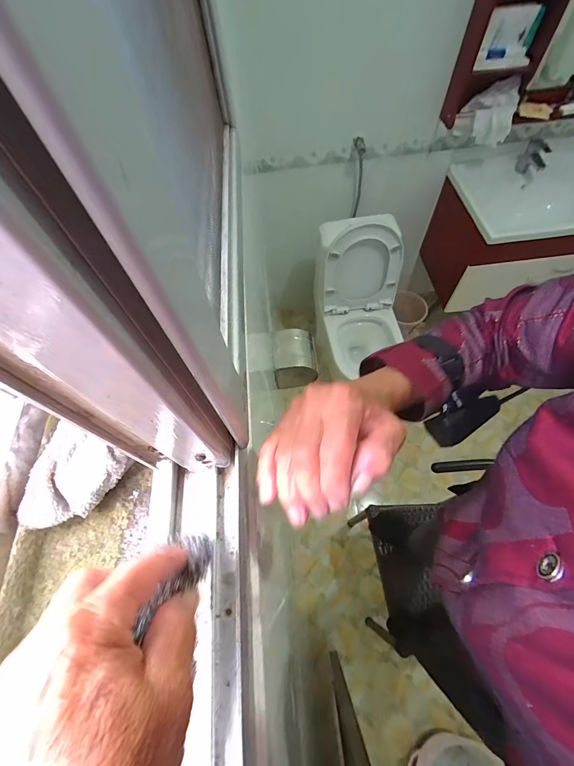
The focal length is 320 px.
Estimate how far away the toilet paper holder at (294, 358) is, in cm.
92.3
